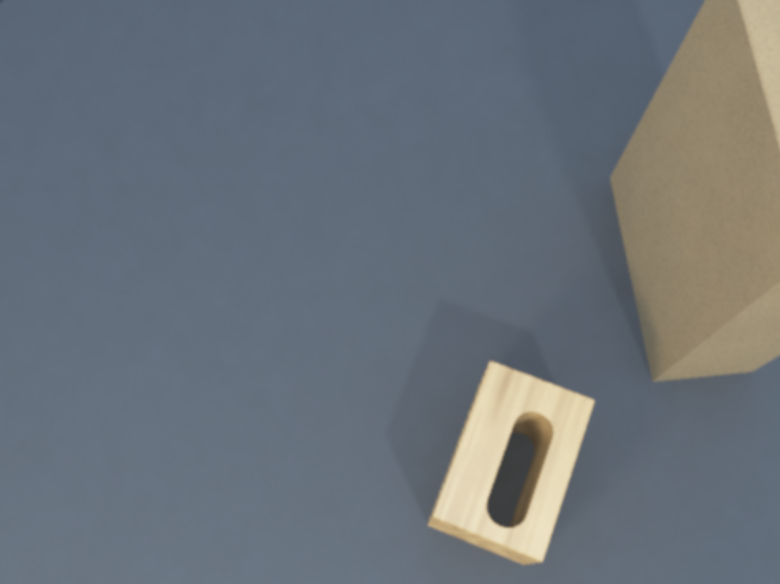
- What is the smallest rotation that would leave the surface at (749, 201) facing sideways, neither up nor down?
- Around 0°
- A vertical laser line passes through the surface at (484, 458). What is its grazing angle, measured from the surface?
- Around 90°
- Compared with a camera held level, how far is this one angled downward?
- Around 71°
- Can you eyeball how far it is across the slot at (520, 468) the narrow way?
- Around 0.02 metres
